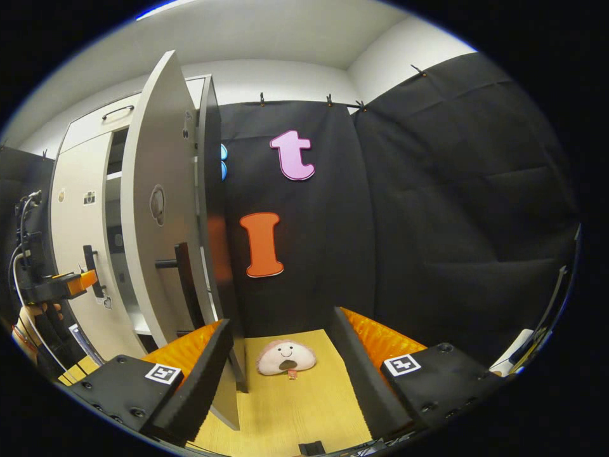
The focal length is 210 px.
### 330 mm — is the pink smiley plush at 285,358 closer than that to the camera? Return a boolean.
true

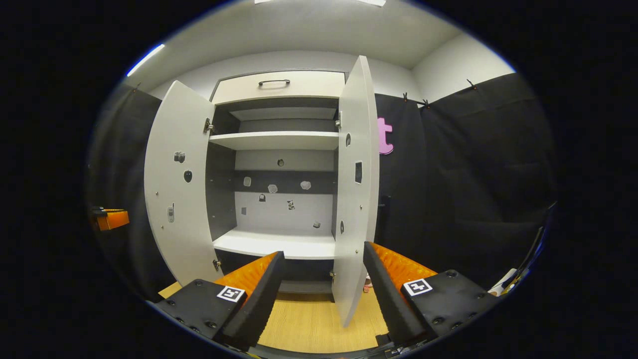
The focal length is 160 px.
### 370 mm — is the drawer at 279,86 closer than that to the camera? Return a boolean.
true

